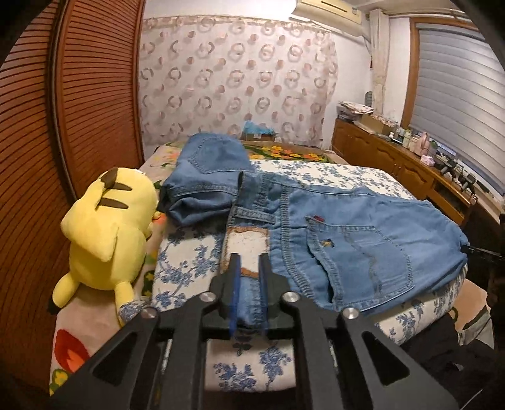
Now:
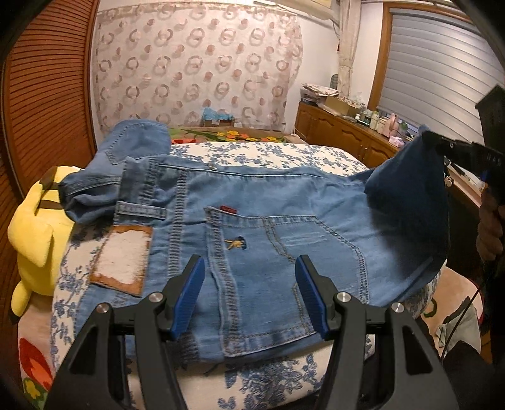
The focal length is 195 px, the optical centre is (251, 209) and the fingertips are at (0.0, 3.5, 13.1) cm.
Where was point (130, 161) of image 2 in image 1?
[249, 173]
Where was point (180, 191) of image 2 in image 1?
[284, 202]
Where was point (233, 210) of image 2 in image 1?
[322, 219]
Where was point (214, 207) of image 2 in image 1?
[311, 216]
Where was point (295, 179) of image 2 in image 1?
[357, 198]
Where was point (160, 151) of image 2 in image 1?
[246, 166]
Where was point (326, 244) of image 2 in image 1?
[384, 246]
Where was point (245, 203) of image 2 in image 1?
[326, 214]
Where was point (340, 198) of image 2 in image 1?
[389, 213]
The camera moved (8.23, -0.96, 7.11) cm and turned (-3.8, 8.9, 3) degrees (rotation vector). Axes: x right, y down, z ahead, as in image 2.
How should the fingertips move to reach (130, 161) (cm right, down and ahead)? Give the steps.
Match in image 1: (249, 173)
Lens distortion: too large to triangulate
Estimated depth ≈ 17.2 cm
Right of the camera ≈ -12.7 cm
Down from the camera ≈ -5.1 cm
Offset = (right, down, depth) - fingertips = (-12.7, -5.1, 17.2) - (0.0, 3.5, 13.1) = (-12.7, -8.6, 4.1) cm
Between the fingers? no
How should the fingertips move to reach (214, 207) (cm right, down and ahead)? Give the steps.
Match in image 1: (311, 216)
Lens distortion: small
With the camera's turn undone = (311, 216) rotated by (3.8, -8.9, -3) degrees = (279, 201)
Parallax in x = 279 - 214 = 65 px
Pixels from centre = 279 - 251 = 28 px
Depth = (focal length · move right - pixels from centre · move ahead) / parallax = (195 · 8.23 - 28 · 7.11) / 65 = (1604.85 - 199.08) / 65 = 1405.77 / 65 = 21.6 cm
Right of the camera = (x - centre x) · depth / focal length = (214 - 251) · 21.6 / 195 = -4.1 cm
Down from the camera = (y - centre y) · depth / focal length = (207 - 209) · 21.6 / 195 = -0.2 cm
Offset = (right, down, depth) - fingertips = (-4.1, -0.2, 21.6) - (0.0, 3.5, 13.1) = (-4.1, -3.7, 8.5) cm
Between the fingers? no
